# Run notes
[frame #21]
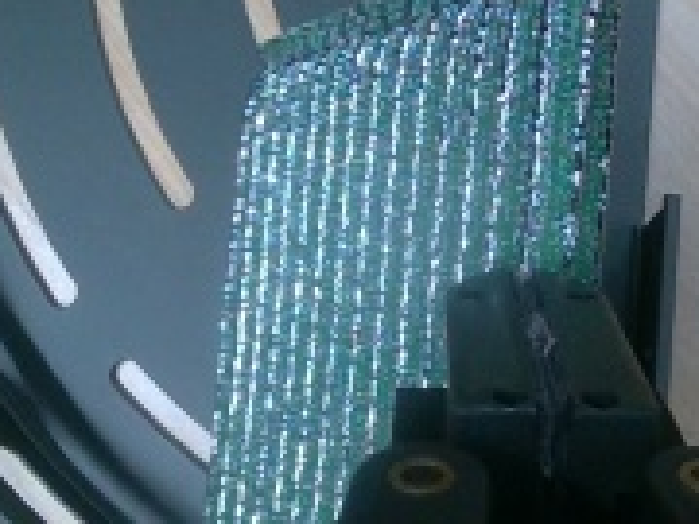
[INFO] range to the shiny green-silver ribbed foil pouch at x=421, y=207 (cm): 15.1
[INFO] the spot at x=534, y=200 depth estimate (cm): 12.5
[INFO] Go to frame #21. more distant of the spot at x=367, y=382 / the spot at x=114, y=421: spot at x=114, y=421
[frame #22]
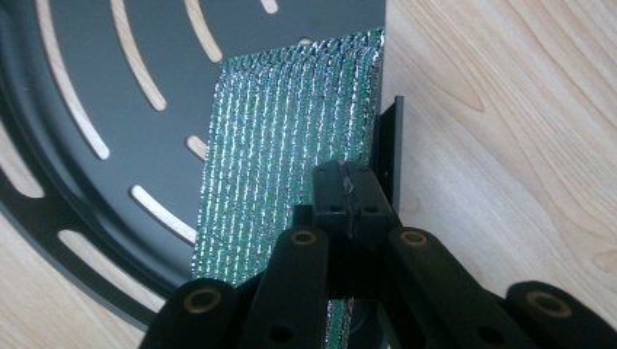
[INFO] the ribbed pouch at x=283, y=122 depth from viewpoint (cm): 14.4
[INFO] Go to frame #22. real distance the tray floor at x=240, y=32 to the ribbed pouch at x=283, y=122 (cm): 6.7
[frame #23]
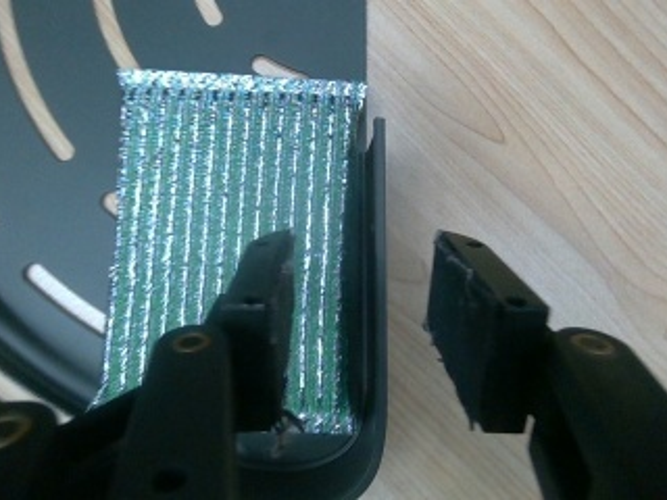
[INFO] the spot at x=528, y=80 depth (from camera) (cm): 19.1
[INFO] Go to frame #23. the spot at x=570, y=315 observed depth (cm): 18.4
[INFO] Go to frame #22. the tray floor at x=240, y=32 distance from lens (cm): 17.3
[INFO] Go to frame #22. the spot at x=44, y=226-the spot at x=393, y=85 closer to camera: spot at x=44, y=226
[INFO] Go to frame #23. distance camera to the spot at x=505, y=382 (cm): 7.7
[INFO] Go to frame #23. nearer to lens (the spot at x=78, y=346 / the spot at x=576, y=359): spot at x=576, y=359
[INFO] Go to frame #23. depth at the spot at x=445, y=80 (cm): 18.9
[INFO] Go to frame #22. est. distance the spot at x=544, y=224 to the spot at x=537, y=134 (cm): 5.0
